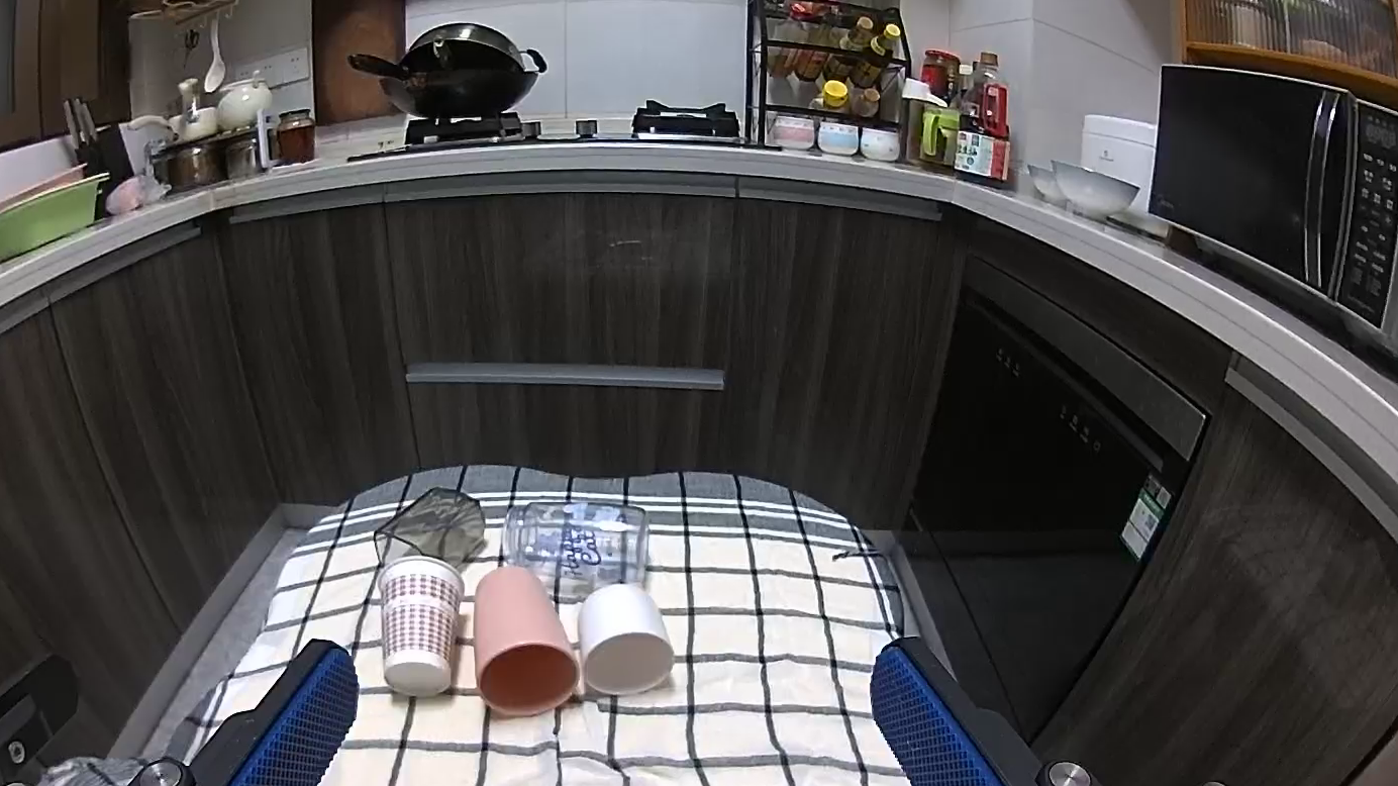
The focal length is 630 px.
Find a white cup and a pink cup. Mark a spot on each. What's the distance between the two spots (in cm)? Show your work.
White cup: pixel (625, 639), depth ≈ 42.3 cm
Pink cup: pixel (524, 642), depth ≈ 40.2 cm
Gap in the image plane ≈ 6.8 cm
Depth gap = 42.3 − 40.2 = 2.1 cm
Total distance = √(gap in the image plane² + depth gap²) = √(6.8² + 2.1²) = 7.1 cm
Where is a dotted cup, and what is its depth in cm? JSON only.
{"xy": [420, 626], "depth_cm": 43.5}
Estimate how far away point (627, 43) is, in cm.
123.4
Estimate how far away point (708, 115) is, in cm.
103.6
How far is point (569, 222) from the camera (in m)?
0.955
